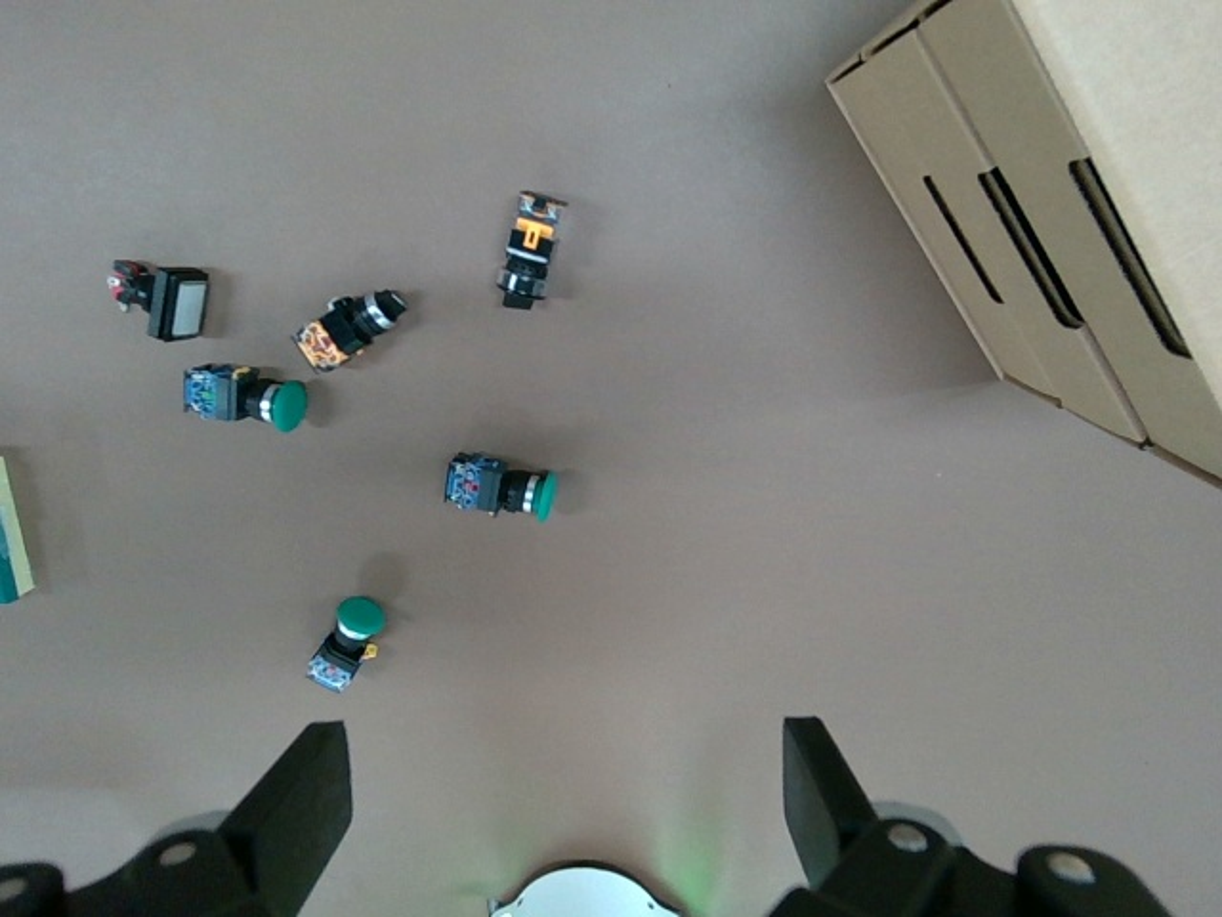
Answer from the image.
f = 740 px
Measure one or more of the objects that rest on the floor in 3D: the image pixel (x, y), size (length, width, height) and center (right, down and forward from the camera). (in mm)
orange and black toy: [533, 234]; [77, 32, 35]; [-54, -139, 499] mm
black and red toy: [174, 300]; [67, 50, 33]; [-323, -113, 524] mm

